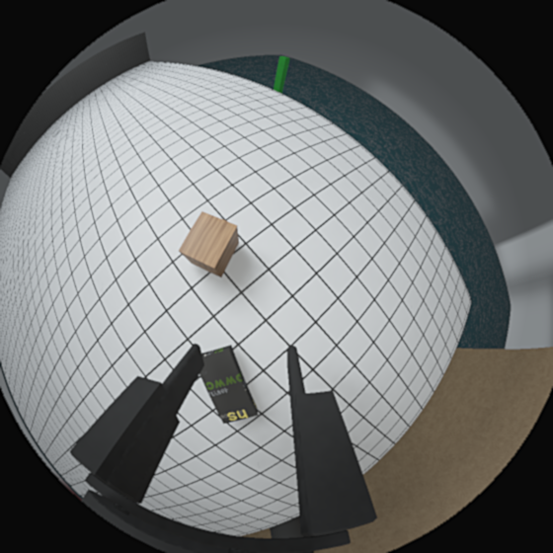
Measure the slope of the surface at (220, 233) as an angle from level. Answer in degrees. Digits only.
0
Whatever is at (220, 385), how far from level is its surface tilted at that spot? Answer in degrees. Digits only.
0
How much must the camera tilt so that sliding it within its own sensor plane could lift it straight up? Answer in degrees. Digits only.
76
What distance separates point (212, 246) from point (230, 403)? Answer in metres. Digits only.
0.150
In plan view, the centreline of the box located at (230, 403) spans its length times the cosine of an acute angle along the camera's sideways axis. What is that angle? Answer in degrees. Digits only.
71
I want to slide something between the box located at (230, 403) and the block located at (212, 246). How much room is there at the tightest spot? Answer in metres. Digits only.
0.071
